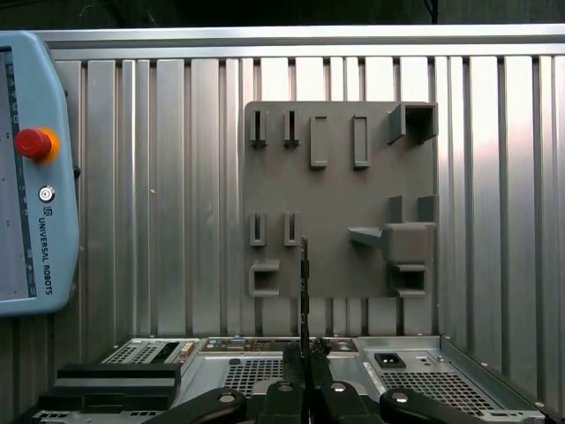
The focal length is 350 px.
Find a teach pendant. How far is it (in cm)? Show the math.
Position in the image: (26, 176)
Edges: (39, 38), (39, 313)
Size in the image = 313 - 38 = 275 px
Physical size ≈ 28.4 cm
Distance from the camera = focal length · physical size / size in the image = 350 · 28.4 / 275 = 36.1 cm
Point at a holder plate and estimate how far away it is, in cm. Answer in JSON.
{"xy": [335, 194], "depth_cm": 38.4}
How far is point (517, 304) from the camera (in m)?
0.387
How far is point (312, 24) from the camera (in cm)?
119.7
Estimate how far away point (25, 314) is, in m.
0.358
